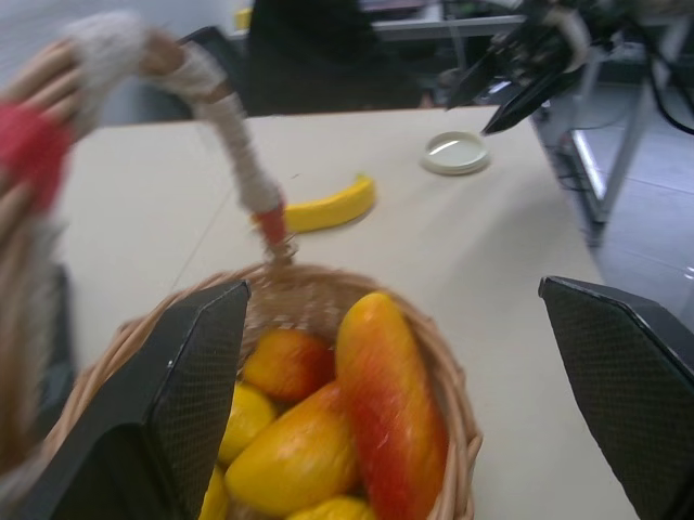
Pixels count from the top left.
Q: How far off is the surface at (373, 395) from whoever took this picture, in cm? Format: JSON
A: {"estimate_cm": 21.3}
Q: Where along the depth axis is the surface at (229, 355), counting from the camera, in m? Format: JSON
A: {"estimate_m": 0.084}
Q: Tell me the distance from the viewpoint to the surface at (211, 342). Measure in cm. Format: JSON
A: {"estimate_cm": 7.6}
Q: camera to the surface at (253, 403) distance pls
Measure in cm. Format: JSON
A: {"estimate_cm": 25.7}
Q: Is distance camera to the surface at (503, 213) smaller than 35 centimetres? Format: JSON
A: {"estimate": false}
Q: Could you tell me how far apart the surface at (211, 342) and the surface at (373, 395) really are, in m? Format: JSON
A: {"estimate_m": 0.151}
